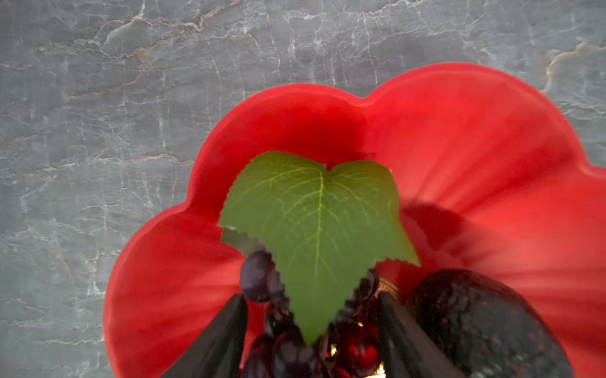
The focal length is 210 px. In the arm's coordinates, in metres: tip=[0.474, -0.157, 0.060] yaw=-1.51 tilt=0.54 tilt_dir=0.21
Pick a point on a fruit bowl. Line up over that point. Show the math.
Fruit bowl: pixel (502, 189)
Going straight down, the gripper lands at: (309, 274)
Gap right in the image ≈ 0.093 m
Gap up in the image ≈ 0.048 m
Image right, in the arm's axes = (cos(yaw), sin(yaw)) = (cos(-1.51), sin(-1.51)) = (0.061, -0.998)
Image up, in the arm's axes = (-sin(yaw), cos(yaw)) = (0.998, 0.061)
Move = gap right * image right + gap up * image up = 0.093 * (0.061, -0.998) + 0.048 * (0.998, 0.061) = (0.054, -0.090) m
Goal = tip + move = (0.474, -0.157) + (0.054, -0.090) = (0.528, -0.247) m
Length of the move = sqrt(0.054^2 + (-0.090)^2) = 0.105 m
Lined up to begin with (within 0.02 m)? 0.105 >= 0.02, so no
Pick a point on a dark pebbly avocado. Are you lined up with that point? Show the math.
Dark pebbly avocado: pixel (476, 318)
Going straight down, the gripper lands at: (309, 274)
Gap right in the image ≈ 0.067 m
Gap up in the image ≈ 0.002 m
Image right, in the arm's axes = (cos(yaw), sin(yaw)) = (cos(-1.51), sin(-1.51)) = (0.061, -0.998)
Image up, in the arm's axes = (-sin(yaw), cos(yaw)) = (0.998, 0.061)
Move = gap right * image right + gap up * image up = 0.067 * (0.061, -0.998) + 0.002 * (0.998, 0.061) = (0.006, -0.067) m
Goal = tip + move = (0.474, -0.157) + (0.006, -0.067) = (0.480, -0.224) m
Length of the move = sqrt(0.006^2 + (-0.067)^2) = 0.067 m
Lined up (within 0.02 m)? 0.067 >= 0.02, so no
